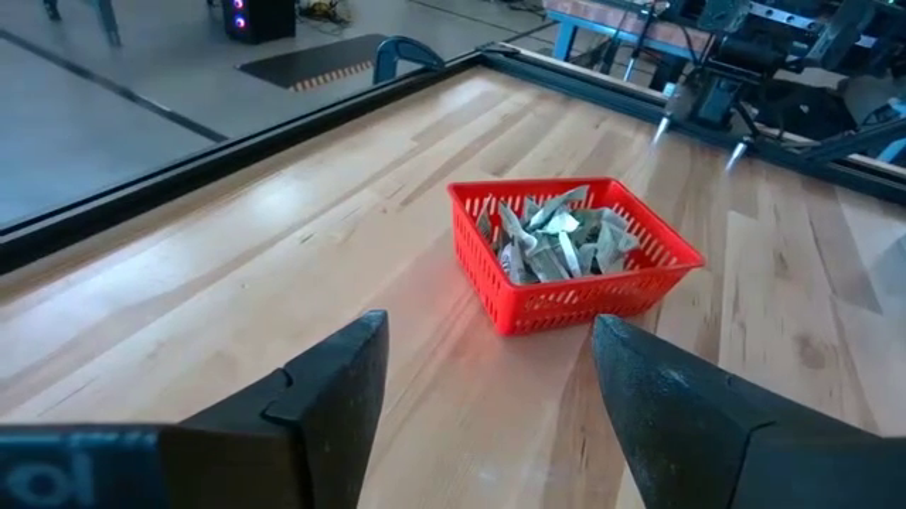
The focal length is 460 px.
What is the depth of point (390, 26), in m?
3.804
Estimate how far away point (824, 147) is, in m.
0.616
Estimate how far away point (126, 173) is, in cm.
170.0
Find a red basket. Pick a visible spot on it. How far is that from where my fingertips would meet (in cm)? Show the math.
Where the fingertips would meet: pixel (498, 339), depth ≈ 11.0 cm
Red basket: pixel (530, 308), depth ≈ 28.1 cm
Ahead = object depth - fingertip depth = 28.1 - 11.0 = 17.1 cm
Right of the fingertips ≈ 3.5 cm
Down from the fingertips ≈ 1.2 cm
Straight-line distance = √(ahead² + right² + down²) = √(17.1² + 3.5² + 1.2²) = 17.5 cm
